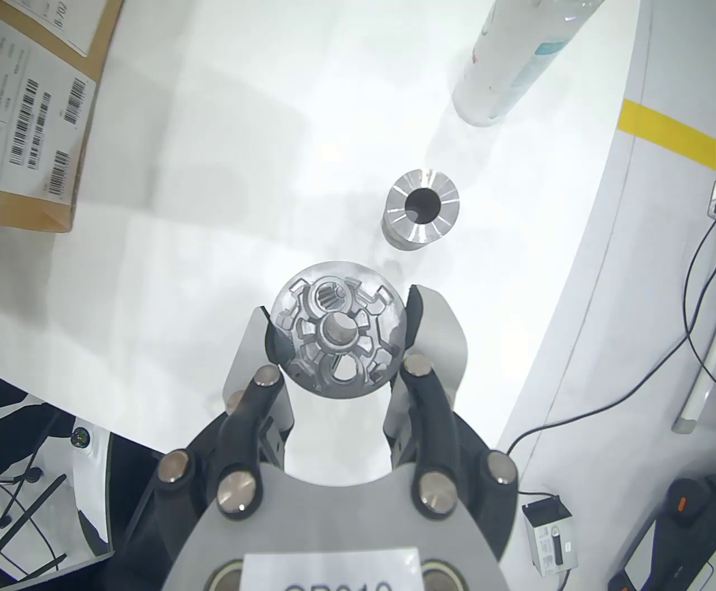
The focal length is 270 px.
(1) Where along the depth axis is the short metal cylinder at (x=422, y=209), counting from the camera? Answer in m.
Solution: roughly 0.143 m
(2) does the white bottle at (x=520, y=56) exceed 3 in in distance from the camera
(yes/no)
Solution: yes
